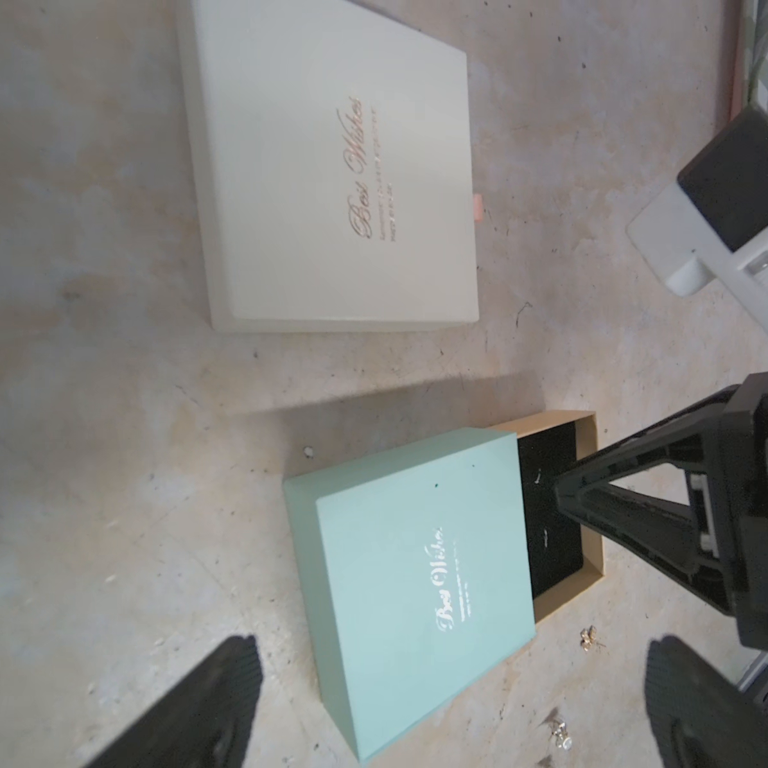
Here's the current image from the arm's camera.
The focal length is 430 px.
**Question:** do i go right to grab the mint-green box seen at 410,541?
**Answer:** No

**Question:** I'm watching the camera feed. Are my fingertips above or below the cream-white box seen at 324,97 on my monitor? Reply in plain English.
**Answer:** The fingertips appear below the cream-white box seen at 324,97 in the 2D image.

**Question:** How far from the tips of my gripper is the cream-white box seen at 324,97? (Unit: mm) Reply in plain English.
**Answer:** Measured from the fingertips, the cream-white box seen at 324,97 is 148 mm away.

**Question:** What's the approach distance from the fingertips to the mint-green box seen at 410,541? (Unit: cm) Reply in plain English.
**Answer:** The mint-green box seen at 410,541 lies ahead of the gripper tips, along the gripper axis, by 5.5 cm.

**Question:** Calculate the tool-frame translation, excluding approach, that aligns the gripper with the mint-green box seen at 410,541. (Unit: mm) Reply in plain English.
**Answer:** To center the mint-green box seen at 410,541 on the tool axis, the gripper moves 11 mm to the left and 23 mm down.

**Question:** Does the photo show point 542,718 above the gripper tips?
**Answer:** No.

